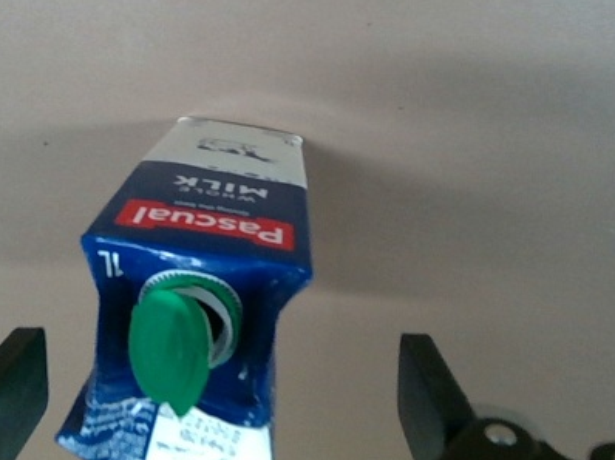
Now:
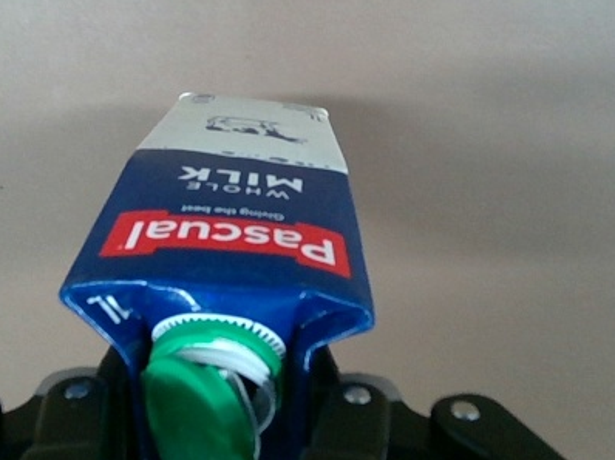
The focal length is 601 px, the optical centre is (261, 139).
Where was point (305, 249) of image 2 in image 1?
moved
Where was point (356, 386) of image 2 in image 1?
on the gripper
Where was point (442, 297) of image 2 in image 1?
[542, 328]
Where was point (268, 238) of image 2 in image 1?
moved
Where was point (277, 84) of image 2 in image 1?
[397, 61]
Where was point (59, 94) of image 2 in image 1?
[131, 40]
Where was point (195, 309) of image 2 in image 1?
moved
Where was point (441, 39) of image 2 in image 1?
[600, 33]
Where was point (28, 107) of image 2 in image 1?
[91, 51]
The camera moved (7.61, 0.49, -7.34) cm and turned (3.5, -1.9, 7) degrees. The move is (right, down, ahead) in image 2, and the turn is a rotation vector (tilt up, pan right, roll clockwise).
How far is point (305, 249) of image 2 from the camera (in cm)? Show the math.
In image 1: it moved, so can't triangulate
Estimated depth ≈ 13.7 cm
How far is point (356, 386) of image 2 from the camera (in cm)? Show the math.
In image 1: it moves with the camera, so can't triangulate
Estimated depth ≈ 11.9 cm
